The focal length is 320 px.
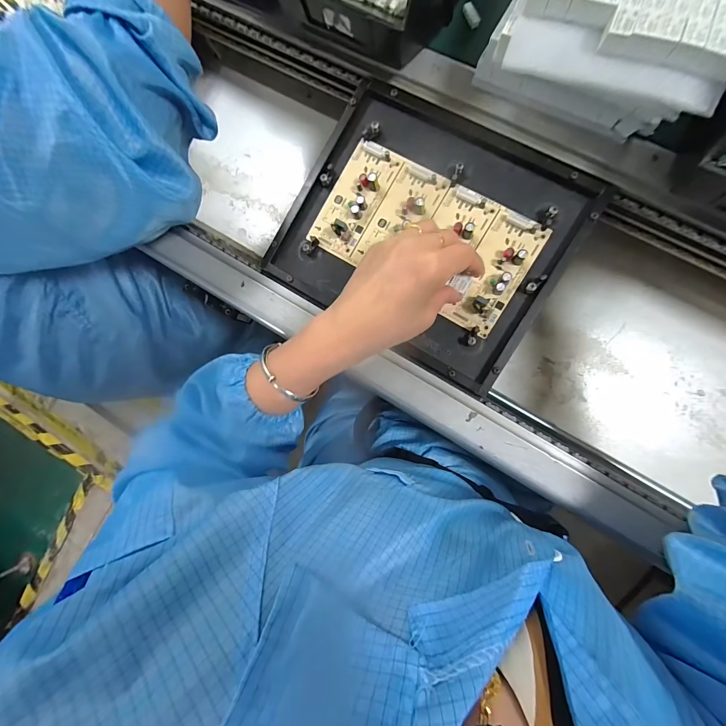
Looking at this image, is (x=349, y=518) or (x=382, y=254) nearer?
(x=349, y=518)

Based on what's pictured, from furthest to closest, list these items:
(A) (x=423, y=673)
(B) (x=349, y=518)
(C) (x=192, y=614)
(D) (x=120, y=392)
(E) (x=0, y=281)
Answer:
(D) (x=120, y=392)
(E) (x=0, y=281)
(B) (x=349, y=518)
(C) (x=192, y=614)
(A) (x=423, y=673)

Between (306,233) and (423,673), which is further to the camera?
(306,233)

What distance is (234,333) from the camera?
0.610 metres

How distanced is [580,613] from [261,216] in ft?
1.814

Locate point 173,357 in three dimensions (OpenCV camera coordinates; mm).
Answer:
(-332, -9, 560)

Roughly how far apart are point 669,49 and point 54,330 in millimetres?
700

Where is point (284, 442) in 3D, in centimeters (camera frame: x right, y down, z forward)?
(-7.9, 8.0, 32.0)

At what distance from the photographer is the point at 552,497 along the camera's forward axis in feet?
1.023

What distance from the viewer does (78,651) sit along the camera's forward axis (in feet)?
0.443

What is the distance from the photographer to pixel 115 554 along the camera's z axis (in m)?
0.195

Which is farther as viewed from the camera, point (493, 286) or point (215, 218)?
point (215, 218)

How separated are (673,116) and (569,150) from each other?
78 mm

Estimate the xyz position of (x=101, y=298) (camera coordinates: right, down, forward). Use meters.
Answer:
(-0.380, -0.094, 0.464)

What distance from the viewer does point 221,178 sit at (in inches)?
19.38

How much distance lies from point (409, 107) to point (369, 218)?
0.122 metres

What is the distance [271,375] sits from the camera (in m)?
0.279

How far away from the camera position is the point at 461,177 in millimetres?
332

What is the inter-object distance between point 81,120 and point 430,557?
1.296ft

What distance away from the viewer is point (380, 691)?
131 millimetres

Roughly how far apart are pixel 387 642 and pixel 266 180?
556mm

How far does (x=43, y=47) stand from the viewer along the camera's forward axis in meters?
0.227

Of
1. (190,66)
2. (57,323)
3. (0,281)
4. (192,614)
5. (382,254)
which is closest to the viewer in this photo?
(192,614)
